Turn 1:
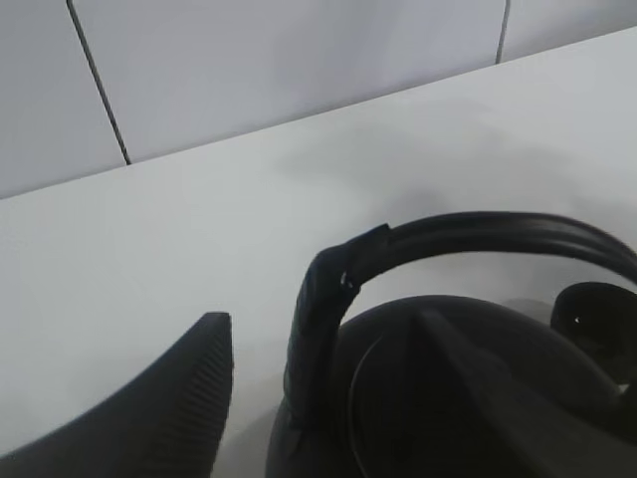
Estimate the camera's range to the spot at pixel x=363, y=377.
6.7 inches

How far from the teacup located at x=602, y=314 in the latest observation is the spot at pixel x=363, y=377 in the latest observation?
6.3 inches

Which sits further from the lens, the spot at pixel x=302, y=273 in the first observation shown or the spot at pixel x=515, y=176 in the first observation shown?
the spot at pixel x=515, y=176 in the first observation shown

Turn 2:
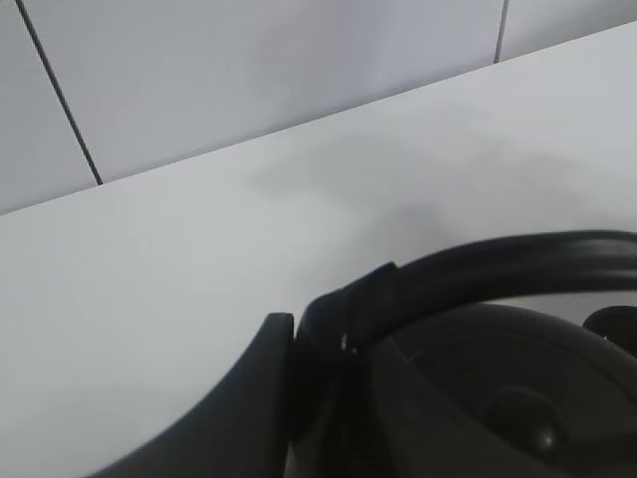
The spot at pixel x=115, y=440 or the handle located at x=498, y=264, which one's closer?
the handle located at x=498, y=264

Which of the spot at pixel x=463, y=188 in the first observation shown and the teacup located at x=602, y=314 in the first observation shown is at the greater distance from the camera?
the spot at pixel x=463, y=188 in the first observation shown

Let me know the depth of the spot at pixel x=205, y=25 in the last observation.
14.4 inches

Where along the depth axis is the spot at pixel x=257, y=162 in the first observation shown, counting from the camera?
16.9 inches

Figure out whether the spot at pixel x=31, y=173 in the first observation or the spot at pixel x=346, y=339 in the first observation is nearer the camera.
the spot at pixel x=346, y=339 in the first observation

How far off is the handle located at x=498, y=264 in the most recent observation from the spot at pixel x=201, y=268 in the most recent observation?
10.3 inches

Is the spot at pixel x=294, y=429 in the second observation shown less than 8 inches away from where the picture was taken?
yes

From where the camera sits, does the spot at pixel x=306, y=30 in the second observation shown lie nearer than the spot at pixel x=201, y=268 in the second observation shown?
no

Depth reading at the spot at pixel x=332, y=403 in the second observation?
3.8 inches

